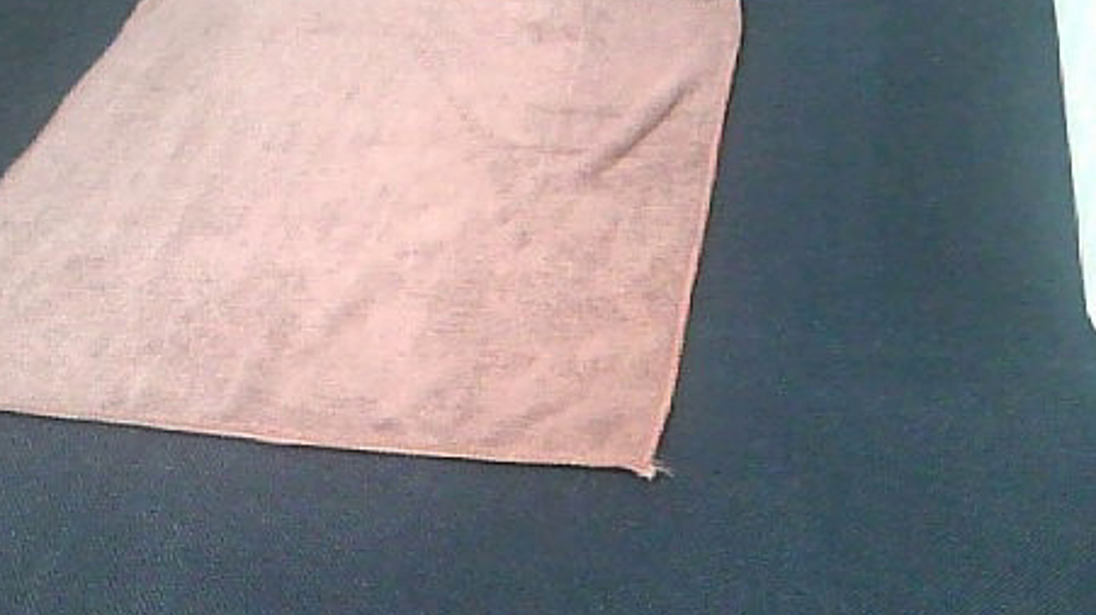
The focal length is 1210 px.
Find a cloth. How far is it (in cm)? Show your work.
Position in the image: (358, 212)
Edges: (21, 158), (706, 220)
Apparent size = √((706 − 21)² + (220 − 158)²) = 688 px
Actual size ≈ 32.9 cm
Depth = focal length × actual size / apparent size = 1210 × 32.9 / 688 = 57.9 cm
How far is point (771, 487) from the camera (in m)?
0.44
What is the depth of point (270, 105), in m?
0.60
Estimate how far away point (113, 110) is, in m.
0.61
